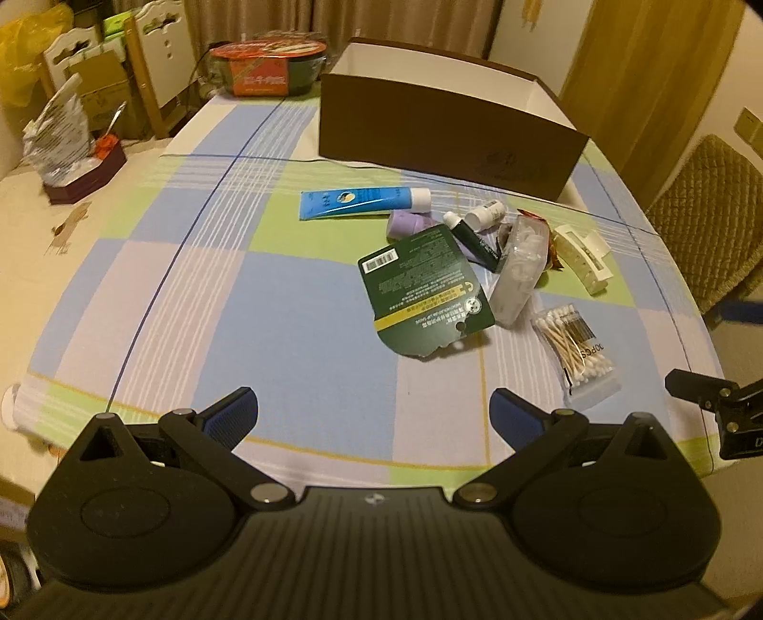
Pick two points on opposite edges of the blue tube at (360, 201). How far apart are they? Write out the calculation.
Real span ≈ 13.8 cm
Opposite edges: (299, 206), (430, 197)
Span in pixels = √((430 - 299)² + (206 - 197)²) = 131 px
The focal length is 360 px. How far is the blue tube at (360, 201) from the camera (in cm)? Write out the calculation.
Depth = focal length · real span / span in pixels = 360 · 13.8 / 131 = 37.9 cm
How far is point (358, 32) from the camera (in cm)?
125.1
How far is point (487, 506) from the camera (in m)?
0.056
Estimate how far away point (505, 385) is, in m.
0.267
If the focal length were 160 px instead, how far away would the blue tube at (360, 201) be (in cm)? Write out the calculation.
Depth = focal length · real span / span in pixels = 160 · 13.8 / 131 = 16.9 cm
